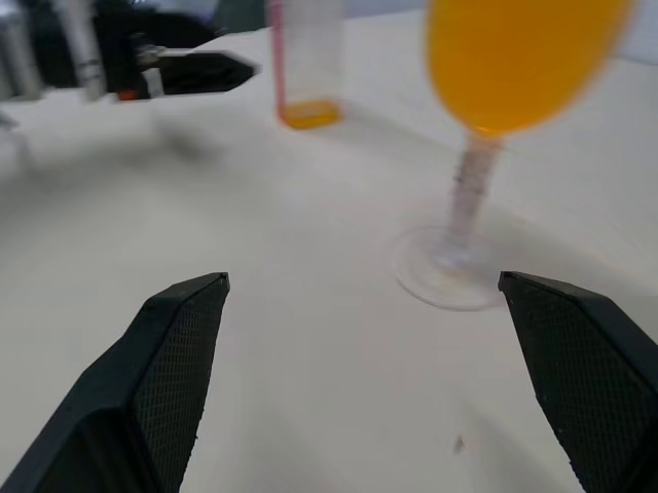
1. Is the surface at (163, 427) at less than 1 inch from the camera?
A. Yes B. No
B. No
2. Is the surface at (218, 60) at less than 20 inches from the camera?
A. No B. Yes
B. Yes
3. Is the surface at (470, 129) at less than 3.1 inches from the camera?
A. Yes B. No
B. No
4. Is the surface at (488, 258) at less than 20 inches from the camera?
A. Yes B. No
A. Yes
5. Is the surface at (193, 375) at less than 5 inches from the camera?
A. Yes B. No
A. Yes
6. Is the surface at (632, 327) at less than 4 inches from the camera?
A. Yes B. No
A. Yes
